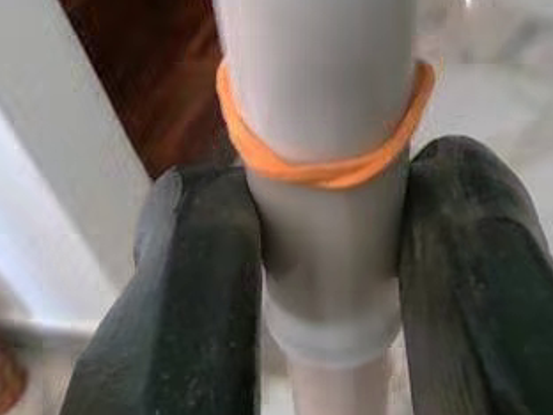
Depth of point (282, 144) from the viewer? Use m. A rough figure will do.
0.08 meters
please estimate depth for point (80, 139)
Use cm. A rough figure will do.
90 centimeters
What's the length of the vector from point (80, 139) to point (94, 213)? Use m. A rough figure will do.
0.10 meters
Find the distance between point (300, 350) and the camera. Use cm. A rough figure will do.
11 centimeters
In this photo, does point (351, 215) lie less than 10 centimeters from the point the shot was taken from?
Yes
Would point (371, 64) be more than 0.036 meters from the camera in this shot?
Yes
